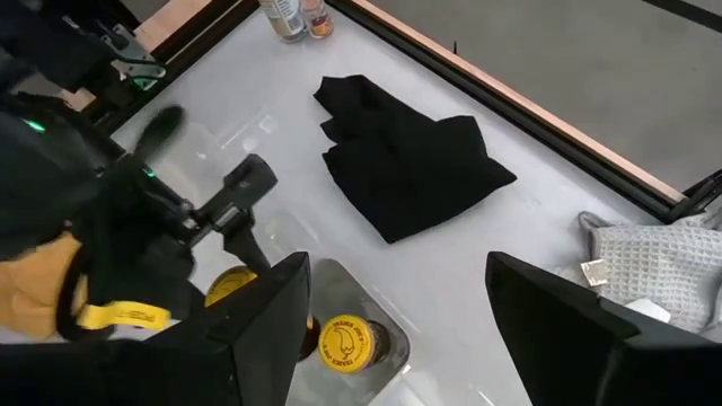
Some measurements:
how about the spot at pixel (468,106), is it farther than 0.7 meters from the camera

No

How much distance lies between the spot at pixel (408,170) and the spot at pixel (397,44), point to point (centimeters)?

24.1

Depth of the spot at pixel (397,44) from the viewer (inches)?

22.2

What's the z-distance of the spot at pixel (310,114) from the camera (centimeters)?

55.9

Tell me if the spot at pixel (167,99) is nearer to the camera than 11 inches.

No

